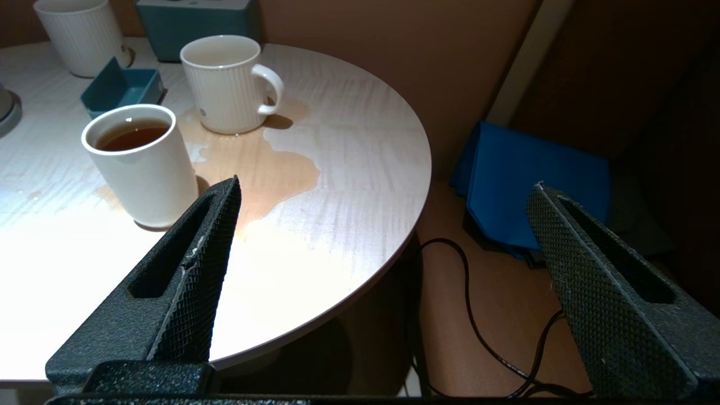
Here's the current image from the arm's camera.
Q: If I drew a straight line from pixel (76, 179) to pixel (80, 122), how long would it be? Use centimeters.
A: around 12.1 centimeters
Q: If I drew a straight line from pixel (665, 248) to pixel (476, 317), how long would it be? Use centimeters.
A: around 37.5 centimeters
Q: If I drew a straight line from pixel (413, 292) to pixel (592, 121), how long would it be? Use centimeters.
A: around 48.9 centimeters
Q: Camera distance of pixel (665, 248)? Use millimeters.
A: around 646 millimeters
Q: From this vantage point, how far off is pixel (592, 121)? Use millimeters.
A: around 710 millimeters
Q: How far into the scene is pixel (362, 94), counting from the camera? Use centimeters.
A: around 54.6 centimeters
